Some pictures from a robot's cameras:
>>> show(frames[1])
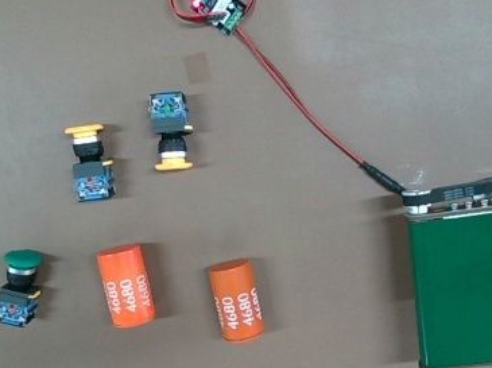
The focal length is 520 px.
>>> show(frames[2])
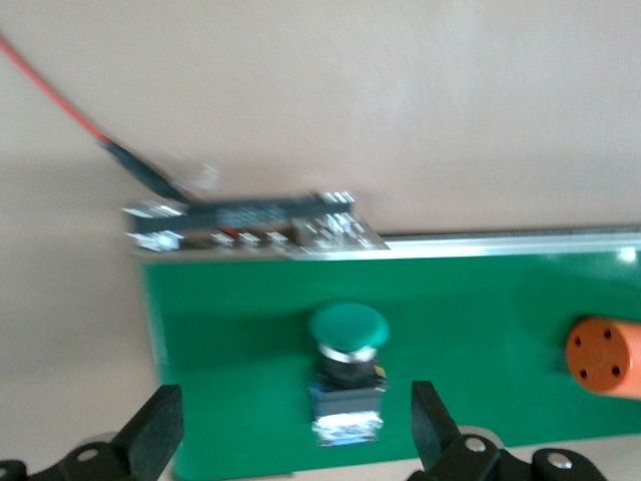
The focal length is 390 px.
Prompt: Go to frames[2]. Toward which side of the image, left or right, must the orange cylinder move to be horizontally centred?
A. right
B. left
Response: B.

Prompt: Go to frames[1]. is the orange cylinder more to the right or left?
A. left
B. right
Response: A.

